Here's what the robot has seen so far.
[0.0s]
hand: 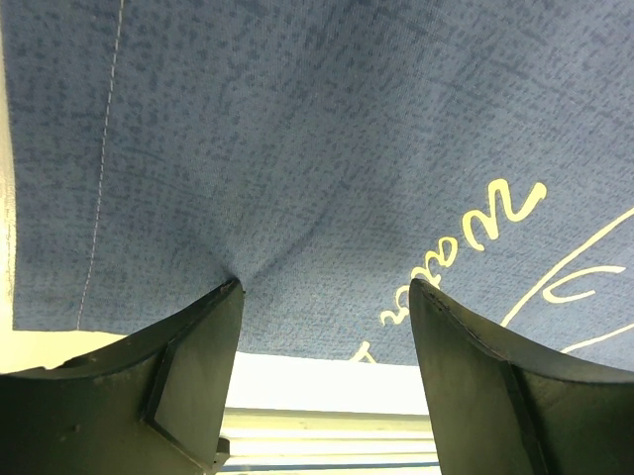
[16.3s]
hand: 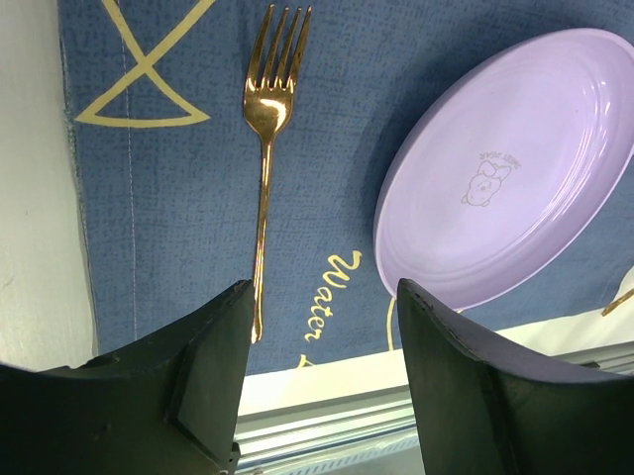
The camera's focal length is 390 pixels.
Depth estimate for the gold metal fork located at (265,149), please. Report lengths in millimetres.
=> Approximately 190 millimetres.
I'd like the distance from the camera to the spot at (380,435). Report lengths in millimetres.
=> Approximately 476 millimetres.
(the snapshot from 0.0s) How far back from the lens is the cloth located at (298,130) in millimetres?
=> Approximately 104 millimetres.
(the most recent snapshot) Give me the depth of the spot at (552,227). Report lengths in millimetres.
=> Approximately 306 millimetres.
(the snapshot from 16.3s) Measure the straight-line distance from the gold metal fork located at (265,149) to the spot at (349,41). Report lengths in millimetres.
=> Approximately 63 millimetres.
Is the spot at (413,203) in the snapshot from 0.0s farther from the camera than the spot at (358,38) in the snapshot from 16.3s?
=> Nope.
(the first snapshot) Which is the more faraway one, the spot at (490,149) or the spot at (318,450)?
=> The spot at (318,450).
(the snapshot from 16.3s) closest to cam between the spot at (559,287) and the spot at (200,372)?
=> The spot at (200,372).
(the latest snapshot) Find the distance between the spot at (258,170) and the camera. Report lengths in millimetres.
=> Approximately 195 millimetres.
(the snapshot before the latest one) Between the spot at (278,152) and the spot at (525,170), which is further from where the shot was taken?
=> The spot at (525,170).
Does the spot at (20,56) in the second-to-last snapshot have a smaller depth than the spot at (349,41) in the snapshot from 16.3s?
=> Yep.
